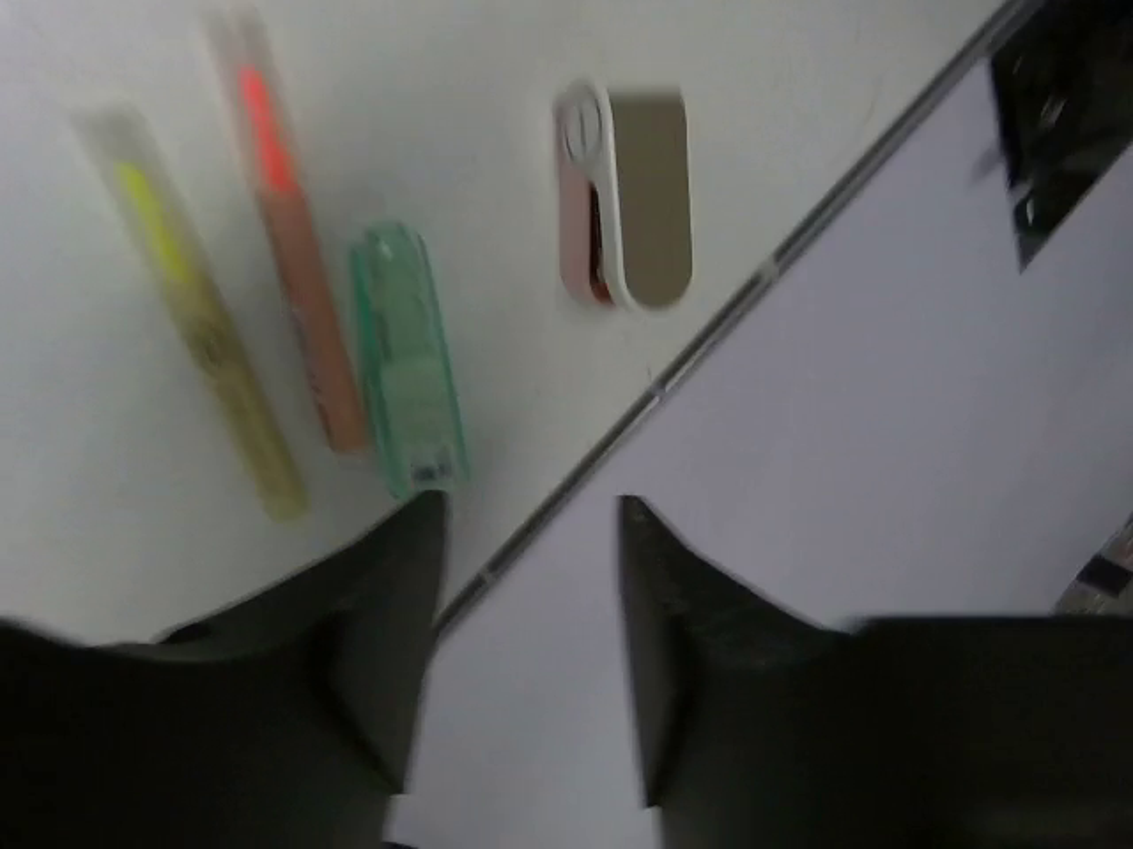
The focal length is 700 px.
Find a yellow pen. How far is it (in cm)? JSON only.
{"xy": [124, 151], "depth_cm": 15.7}
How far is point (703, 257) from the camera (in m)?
0.253
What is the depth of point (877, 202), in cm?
28.3
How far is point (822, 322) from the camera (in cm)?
29.7
